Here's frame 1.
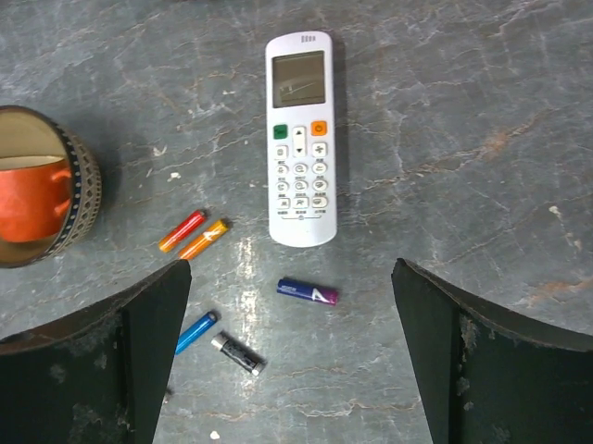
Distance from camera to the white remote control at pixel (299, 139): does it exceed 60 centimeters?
no
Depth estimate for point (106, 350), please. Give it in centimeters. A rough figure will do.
~8 centimeters
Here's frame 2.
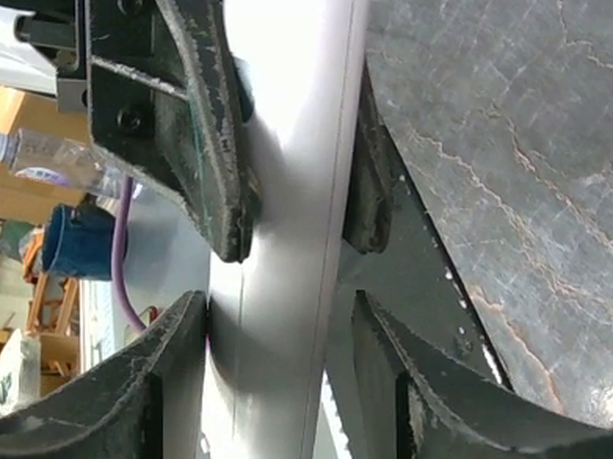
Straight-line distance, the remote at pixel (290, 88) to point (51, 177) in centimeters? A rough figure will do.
~67 centimeters
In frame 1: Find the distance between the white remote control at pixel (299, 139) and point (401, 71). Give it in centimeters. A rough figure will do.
~9 centimeters
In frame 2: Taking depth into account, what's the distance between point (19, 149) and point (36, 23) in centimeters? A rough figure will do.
~46 centimeters
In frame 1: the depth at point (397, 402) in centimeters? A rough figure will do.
~25 centimeters
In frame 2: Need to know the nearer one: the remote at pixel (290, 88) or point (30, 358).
the remote at pixel (290, 88)
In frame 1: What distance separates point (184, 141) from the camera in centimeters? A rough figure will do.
~28 centimeters
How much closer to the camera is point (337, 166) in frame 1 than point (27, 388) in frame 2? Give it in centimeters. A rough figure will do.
219 centimeters
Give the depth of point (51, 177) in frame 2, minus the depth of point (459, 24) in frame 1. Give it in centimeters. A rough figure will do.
47 centimeters
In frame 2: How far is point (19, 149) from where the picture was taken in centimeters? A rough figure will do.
~68 centimeters
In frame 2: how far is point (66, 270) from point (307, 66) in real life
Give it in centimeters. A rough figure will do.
~68 centimeters
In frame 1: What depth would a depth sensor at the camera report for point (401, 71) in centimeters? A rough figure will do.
~25 centimeters
